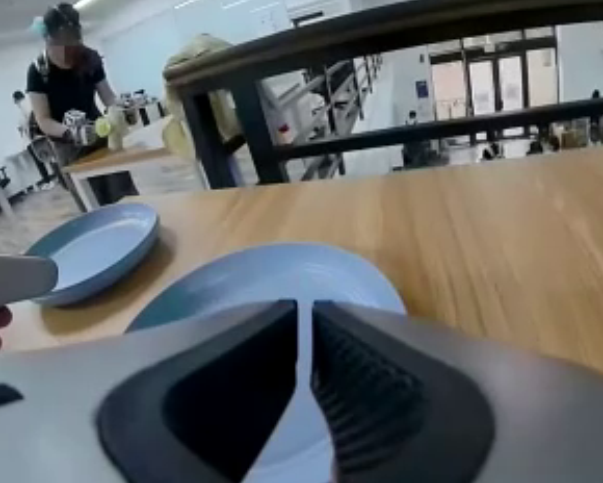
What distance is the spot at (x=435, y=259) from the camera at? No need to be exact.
30 cm or so.

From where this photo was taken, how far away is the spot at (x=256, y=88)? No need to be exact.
Maybe 55 cm.

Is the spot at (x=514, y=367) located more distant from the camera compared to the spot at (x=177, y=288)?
no

